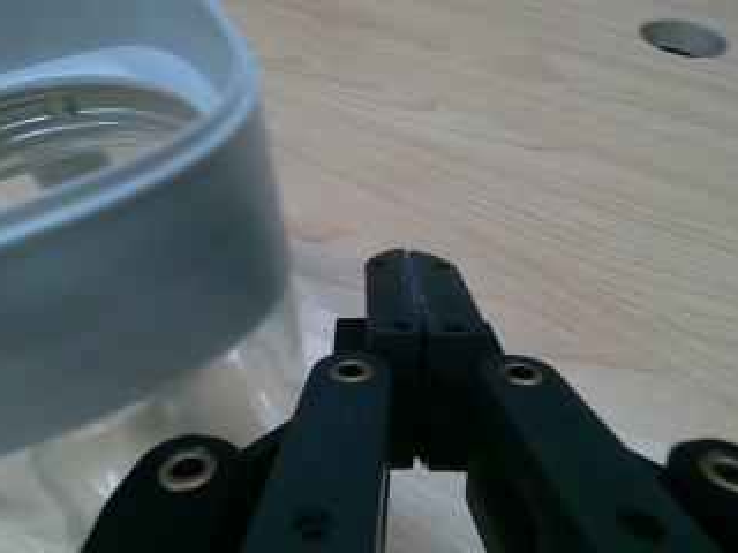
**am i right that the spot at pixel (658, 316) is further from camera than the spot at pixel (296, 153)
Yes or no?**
no

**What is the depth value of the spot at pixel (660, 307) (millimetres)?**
176

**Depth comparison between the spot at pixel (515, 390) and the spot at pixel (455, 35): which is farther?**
spot at pixel (455, 35)

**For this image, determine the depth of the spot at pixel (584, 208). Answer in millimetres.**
207

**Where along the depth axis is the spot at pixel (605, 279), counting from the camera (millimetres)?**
183

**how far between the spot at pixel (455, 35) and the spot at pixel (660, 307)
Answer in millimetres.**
206

